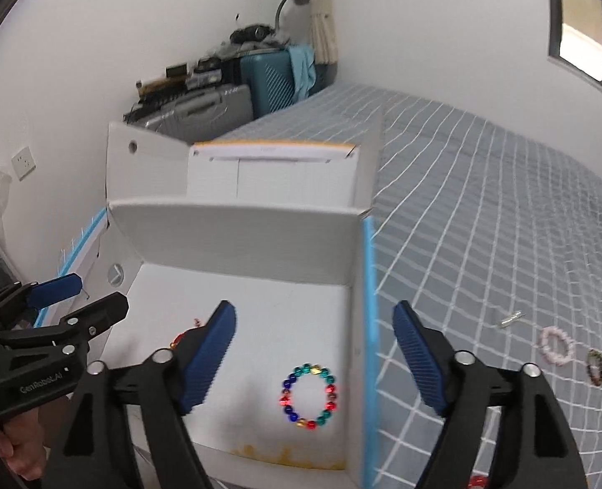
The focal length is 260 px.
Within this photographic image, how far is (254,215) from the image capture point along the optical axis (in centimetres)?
25.9

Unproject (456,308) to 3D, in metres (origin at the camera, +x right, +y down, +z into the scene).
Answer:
(0.203, 0.086, 0.286)

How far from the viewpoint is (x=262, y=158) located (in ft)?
1.531

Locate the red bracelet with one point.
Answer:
(179, 337)

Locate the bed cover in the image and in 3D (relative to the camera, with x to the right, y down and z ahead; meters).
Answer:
[498, 219], at (0.419, -0.052, 0.427)

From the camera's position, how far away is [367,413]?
123mm

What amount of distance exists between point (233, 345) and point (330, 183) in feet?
1.055

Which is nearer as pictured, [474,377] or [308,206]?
[474,377]

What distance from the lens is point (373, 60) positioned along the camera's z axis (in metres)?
0.924

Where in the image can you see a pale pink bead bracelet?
(556, 344)

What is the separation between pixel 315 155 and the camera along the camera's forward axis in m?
0.455

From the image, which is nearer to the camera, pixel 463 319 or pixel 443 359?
pixel 443 359

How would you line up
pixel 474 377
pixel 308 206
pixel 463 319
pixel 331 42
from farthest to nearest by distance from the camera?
1. pixel 331 42
2. pixel 463 319
3. pixel 308 206
4. pixel 474 377

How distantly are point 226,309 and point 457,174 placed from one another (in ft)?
2.165

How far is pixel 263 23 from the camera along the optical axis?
892 millimetres

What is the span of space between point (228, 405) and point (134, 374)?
200 mm

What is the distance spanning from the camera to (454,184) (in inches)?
20.56

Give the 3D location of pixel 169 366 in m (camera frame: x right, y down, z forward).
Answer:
(-0.043, 0.039, 0.068)

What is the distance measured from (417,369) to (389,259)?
0.944 ft

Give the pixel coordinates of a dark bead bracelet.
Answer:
(594, 366)

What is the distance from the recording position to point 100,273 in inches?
10.55
